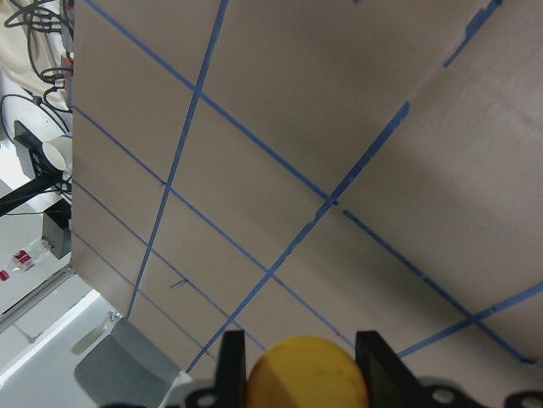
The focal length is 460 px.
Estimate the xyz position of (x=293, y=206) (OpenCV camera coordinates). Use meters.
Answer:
(0.032, 0.004, 0.667)

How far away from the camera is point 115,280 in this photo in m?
1.249

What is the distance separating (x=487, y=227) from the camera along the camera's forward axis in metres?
0.507

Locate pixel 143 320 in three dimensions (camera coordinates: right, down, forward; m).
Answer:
(-0.366, 0.333, 1.312)

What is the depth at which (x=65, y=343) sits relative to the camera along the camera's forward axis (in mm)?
2257

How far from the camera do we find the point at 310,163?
0.599 metres

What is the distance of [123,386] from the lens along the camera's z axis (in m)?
2.030

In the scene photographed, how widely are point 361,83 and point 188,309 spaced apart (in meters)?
0.769

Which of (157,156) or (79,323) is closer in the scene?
(157,156)

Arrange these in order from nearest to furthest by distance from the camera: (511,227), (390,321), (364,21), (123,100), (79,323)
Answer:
(364,21), (511,227), (390,321), (123,100), (79,323)

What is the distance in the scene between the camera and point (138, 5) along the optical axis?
600 mm

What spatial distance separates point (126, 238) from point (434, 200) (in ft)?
2.456

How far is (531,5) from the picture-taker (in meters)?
0.362

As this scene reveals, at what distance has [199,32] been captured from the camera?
57.2cm

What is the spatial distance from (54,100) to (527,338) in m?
0.960

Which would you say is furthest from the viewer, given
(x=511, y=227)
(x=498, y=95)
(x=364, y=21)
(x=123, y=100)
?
(x=123, y=100)

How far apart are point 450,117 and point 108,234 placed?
87.5 centimetres

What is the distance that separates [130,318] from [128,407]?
1345 millimetres

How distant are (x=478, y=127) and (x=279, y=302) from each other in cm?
51.0

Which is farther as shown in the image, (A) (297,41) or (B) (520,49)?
(A) (297,41)

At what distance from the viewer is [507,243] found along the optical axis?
50.5cm

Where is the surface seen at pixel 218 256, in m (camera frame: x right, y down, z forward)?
(-0.102, 0.100, 0.869)

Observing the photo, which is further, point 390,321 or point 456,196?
point 390,321
